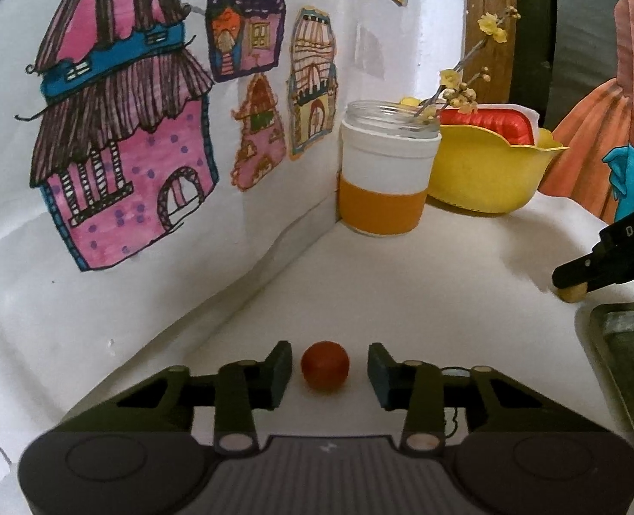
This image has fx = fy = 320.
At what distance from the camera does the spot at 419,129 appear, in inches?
9.1 in
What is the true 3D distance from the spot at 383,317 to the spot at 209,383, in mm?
132 mm
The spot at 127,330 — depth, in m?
0.114 m
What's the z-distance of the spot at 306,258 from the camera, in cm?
24.7 cm
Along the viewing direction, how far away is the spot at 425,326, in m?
0.190 m
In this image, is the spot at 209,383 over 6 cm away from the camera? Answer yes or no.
Yes
